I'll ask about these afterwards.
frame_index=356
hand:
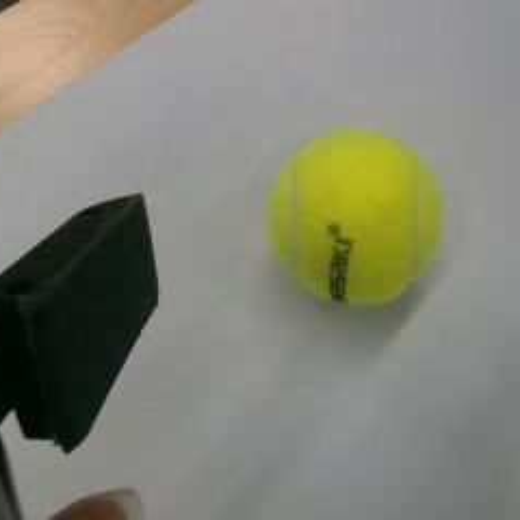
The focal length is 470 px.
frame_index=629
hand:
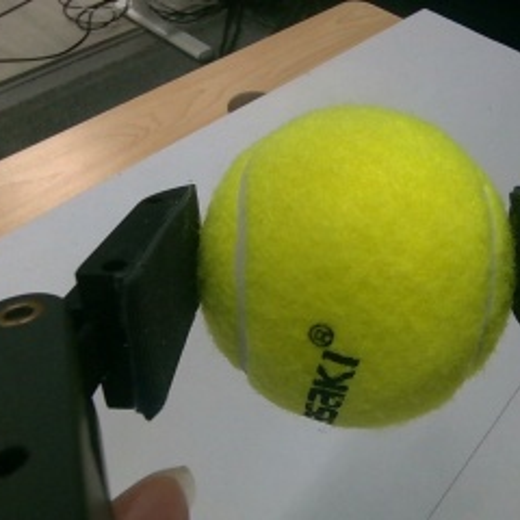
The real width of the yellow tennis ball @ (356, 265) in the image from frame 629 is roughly 0.066 meters.
